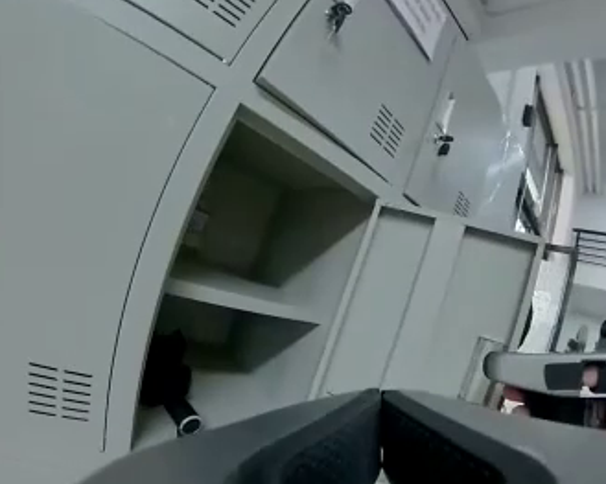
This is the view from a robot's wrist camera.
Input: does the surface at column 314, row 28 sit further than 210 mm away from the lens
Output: Yep
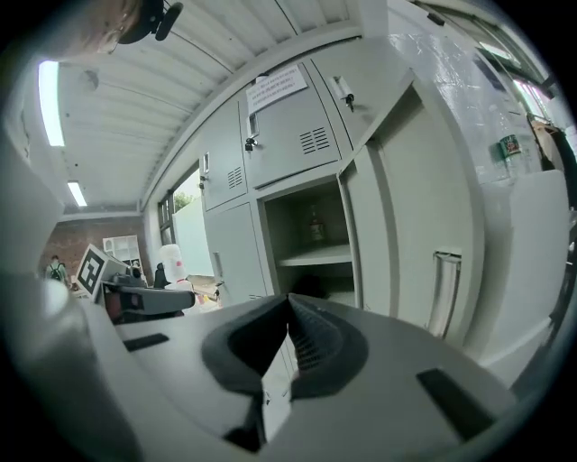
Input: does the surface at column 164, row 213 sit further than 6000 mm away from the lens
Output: Nope
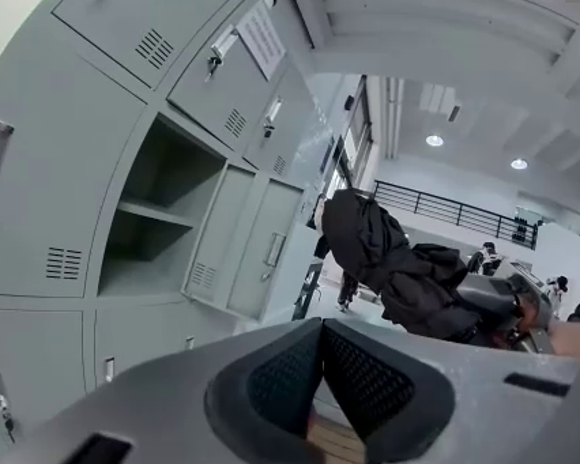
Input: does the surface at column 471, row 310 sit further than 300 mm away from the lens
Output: Nope
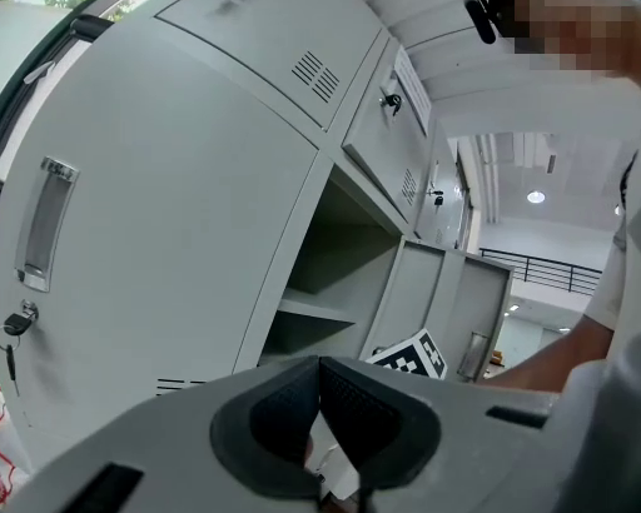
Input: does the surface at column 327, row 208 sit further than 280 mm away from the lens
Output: Yep
